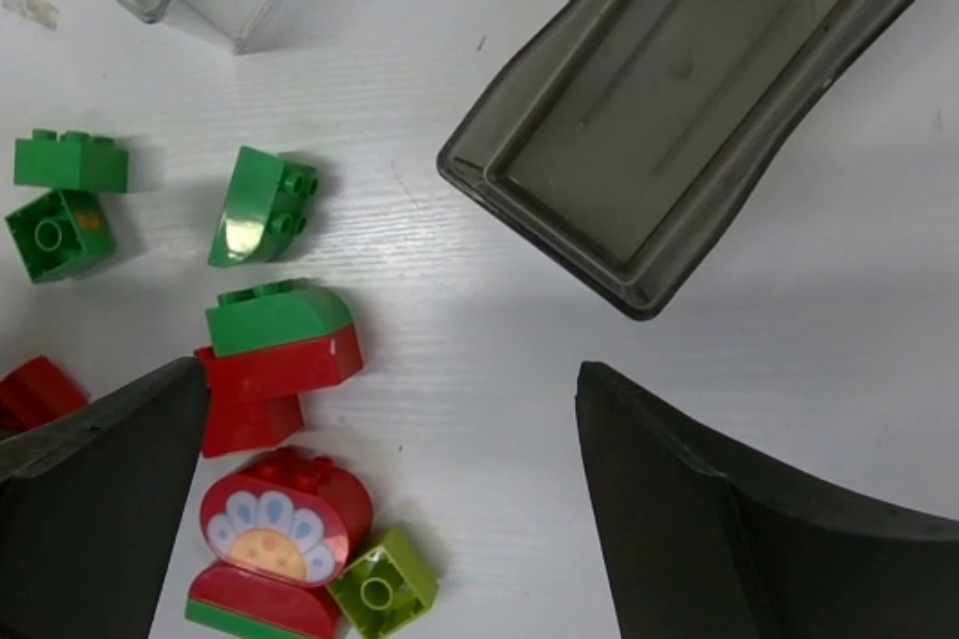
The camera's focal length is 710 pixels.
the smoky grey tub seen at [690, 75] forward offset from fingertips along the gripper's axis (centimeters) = 14.3
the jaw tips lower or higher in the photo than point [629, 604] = higher
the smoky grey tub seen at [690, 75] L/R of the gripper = right
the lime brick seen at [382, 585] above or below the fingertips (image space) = below
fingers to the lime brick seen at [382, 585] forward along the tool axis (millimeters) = 10
